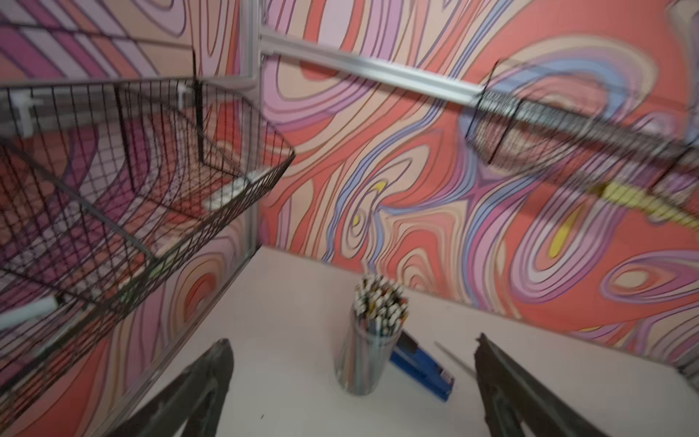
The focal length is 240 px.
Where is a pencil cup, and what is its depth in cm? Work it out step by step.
Location: (367, 349)
Edge pixels: (341, 349), (385, 365)
Size in pixels = sqrt((385 - 341)^2 + (365 - 349)^2) = 47 px
Actual size: about 7.4 cm
Distance from the camera = focal length * actual size / size in pixels = 240 * 7.4 / 47 = 37.8 cm
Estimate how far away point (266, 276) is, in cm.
59.1
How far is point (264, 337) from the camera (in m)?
0.47
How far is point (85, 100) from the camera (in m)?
0.21
